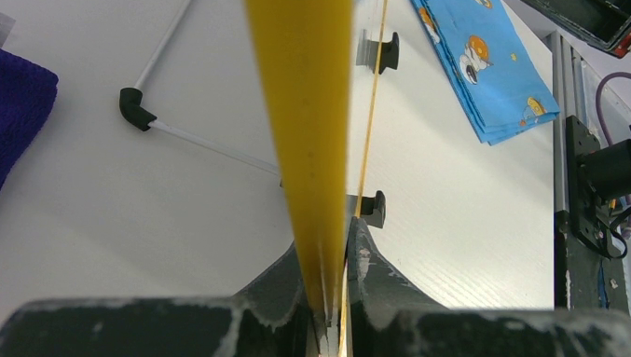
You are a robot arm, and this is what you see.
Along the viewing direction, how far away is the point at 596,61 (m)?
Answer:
0.674 meters
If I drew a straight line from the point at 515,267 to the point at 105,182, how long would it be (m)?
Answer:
0.338 meters
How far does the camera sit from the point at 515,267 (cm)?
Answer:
36.1 centimeters
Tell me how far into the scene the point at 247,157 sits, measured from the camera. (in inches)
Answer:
9.9 inches
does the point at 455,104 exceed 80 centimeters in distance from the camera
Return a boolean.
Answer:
false
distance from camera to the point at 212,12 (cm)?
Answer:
28.0 centimeters
